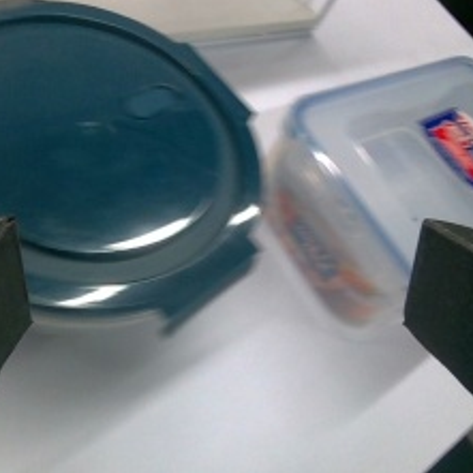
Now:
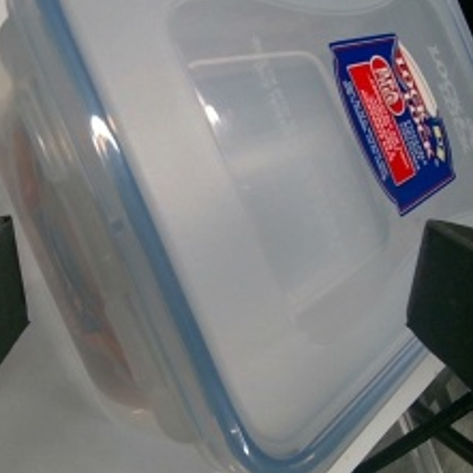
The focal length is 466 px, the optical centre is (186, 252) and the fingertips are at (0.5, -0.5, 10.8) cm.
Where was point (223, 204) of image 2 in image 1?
[393, 205]
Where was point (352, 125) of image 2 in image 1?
[439, 157]
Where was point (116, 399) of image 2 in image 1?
[350, 322]
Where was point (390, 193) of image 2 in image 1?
[472, 186]
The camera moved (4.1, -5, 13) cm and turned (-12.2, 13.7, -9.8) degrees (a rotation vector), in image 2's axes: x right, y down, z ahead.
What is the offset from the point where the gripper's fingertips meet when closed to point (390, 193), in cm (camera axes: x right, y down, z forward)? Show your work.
In image 1: (472, 186)
Lens distortion: small
Corrected for the turn = (472, 186) rotated by (12.2, -13.7, 9.8) degrees = (359, 132)
Shift in y = 132 − 193 = -61 px
Pixels from centre = 132 − 252 = -120 px
Depth = (focal length × move down − pixels from centre × move ahead) / shift = (466 × (-5) − (-120) × 13) / (-61) = (-2330 − (-1560)) / (-61) = -770 / (-61) = 12.6 cm
Right of the camera = (x − centre x) × depth / focal length = (390 − 186) × 12.6 / 466 = 5.5 cm
Down from the camera = (y − centre y) × depth / focal length = (193 − 252) × 12.6 / 466 = -1.6 cm
Offset = (right, down, depth) − fingertips = (5.5, -1.6, 12.6) − (0.5, -0.5, 10.8) = (5.0, -1.1, 1.8) cm
Would the fingertips close on that exact spot? no
